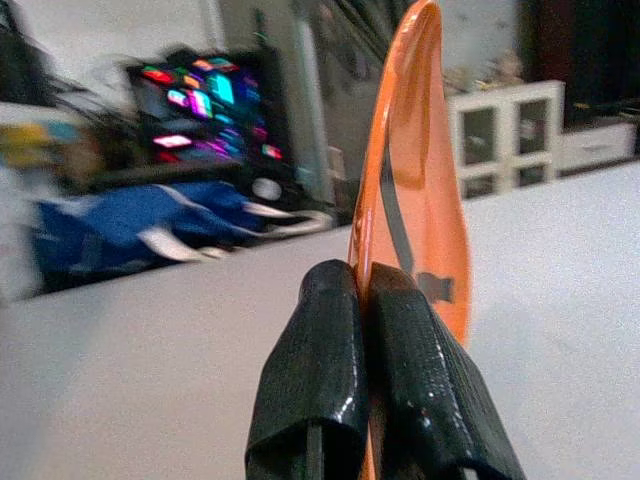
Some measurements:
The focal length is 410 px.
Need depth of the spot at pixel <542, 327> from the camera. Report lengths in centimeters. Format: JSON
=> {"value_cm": 38.1}
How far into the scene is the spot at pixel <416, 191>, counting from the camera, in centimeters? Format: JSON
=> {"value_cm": 17.7}
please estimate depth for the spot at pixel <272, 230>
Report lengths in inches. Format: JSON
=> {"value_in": 33.7}
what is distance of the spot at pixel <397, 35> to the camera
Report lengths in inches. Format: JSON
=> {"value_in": 4.6}
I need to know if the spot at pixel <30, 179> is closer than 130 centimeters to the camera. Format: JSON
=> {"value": true}
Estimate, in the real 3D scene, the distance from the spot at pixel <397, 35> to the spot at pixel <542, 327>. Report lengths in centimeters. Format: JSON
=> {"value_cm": 35.2}
